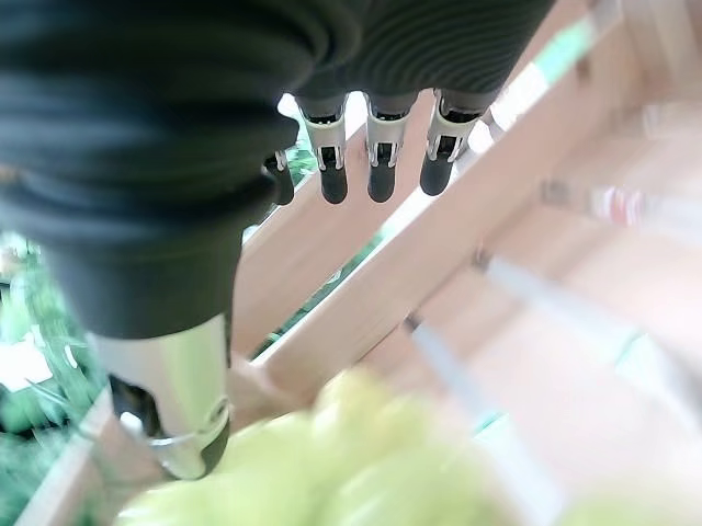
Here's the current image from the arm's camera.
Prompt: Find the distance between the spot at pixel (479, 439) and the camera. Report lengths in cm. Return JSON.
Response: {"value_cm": 25.8}

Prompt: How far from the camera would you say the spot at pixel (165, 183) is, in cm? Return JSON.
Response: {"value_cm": 5.0}

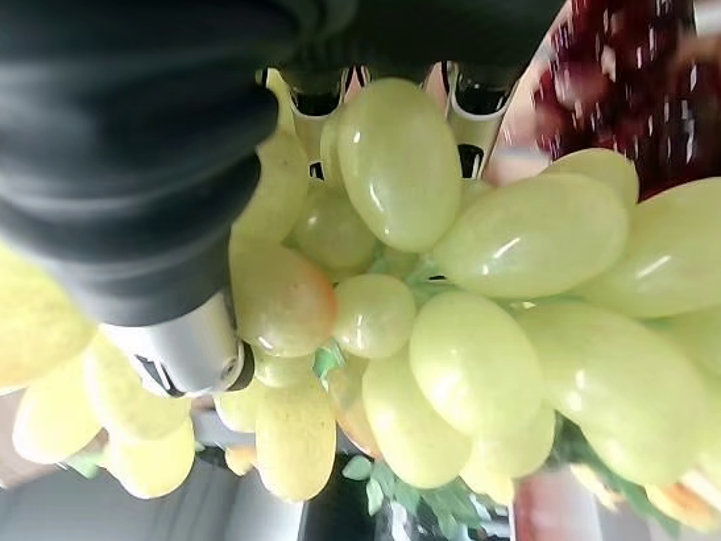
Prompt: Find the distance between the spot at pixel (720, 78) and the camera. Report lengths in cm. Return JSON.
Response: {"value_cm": 17.4}

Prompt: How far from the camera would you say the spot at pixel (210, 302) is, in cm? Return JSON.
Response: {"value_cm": 6.8}

